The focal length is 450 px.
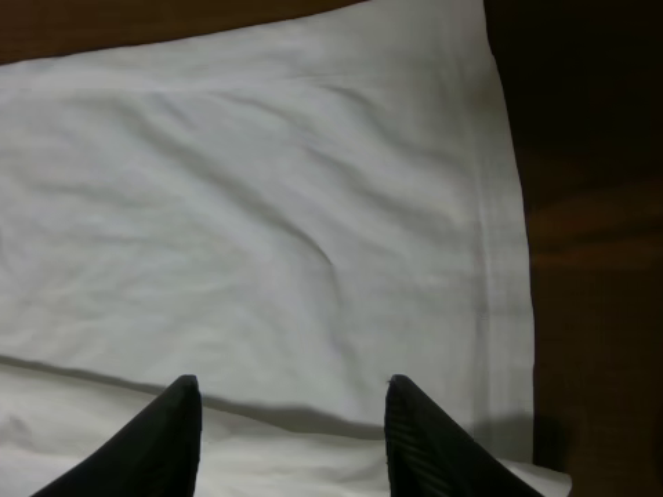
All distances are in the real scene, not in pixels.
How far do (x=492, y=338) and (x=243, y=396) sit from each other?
0.134m

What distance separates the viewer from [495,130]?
8.57 inches

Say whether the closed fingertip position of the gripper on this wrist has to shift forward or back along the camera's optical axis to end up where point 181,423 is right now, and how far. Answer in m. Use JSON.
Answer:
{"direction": "back", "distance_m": 0.018}

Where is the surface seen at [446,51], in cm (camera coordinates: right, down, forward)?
(5.5, -9.4, 21.8)

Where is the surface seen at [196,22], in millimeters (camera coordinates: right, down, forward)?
(-73, -122, 235)

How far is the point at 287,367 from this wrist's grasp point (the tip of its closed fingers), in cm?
14.9

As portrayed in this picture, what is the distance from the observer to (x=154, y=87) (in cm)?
24.1

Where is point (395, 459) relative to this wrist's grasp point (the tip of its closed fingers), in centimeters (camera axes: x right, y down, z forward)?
(2.1, 0.6, -0.8)

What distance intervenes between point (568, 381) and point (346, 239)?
12.5 centimetres

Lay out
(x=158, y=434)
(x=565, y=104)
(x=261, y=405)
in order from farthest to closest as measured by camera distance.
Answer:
(x=261, y=405)
(x=565, y=104)
(x=158, y=434)

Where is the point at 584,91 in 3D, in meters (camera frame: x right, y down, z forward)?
(0.114, -0.071, 0.211)

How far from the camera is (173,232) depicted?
0.803ft

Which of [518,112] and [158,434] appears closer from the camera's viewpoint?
[158,434]

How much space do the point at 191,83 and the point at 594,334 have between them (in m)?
0.238

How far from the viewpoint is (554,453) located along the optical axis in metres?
0.224

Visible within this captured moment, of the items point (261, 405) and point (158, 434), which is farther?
point (261, 405)

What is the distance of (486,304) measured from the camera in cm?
22.3

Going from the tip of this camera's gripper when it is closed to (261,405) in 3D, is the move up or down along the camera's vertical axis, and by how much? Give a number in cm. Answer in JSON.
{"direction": "down", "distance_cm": 5.2}

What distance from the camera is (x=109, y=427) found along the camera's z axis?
0.258 m

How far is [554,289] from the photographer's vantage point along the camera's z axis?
219 millimetres

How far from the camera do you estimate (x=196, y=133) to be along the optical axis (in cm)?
23.9

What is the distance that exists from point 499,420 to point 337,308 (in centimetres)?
9.5

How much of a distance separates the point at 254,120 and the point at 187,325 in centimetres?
11.9

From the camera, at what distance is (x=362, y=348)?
234 millimetres

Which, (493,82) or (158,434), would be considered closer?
(158,434)

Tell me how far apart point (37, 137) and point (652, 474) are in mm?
367

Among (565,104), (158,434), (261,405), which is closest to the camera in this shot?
(158,434)
